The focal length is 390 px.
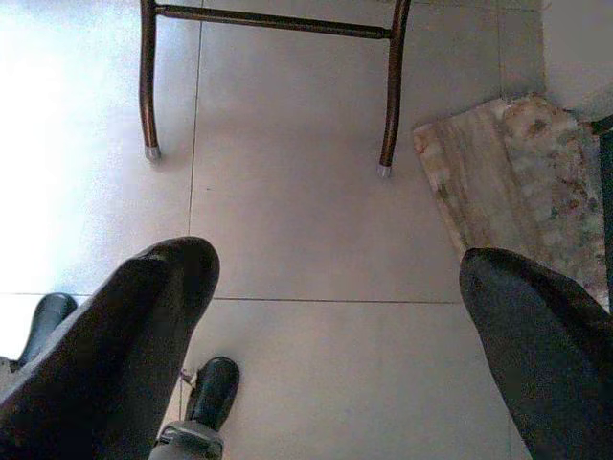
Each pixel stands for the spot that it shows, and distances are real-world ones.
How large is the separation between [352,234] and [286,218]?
11.6 centimetres

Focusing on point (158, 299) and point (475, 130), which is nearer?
point (158, 299)

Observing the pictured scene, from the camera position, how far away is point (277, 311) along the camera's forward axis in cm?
63.1

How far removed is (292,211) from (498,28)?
54.3cm

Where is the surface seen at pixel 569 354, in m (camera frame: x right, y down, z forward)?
(0.043, 0.022, 0.063)

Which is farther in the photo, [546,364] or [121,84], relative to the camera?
[121,84]

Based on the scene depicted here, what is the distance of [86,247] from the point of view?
0.61 m

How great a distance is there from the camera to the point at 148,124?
58.1 centimetres

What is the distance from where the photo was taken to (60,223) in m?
0.61

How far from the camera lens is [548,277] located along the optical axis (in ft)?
0.24

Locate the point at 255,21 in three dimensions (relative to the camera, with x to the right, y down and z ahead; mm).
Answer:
(-75, -296, 567)

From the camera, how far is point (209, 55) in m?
0.67

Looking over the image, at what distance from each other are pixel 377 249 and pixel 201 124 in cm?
36.8

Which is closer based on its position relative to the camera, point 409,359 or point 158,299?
point 158,299

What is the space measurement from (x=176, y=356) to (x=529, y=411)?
0.07m

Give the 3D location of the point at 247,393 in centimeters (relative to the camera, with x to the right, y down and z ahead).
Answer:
(-9.4, 27.3, 61.4)

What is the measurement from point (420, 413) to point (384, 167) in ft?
1.36

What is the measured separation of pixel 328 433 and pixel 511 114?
638 millimetres

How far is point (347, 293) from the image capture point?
0.65 meters

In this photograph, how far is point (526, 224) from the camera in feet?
2.22

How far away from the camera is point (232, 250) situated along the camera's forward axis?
63.4 centimetres
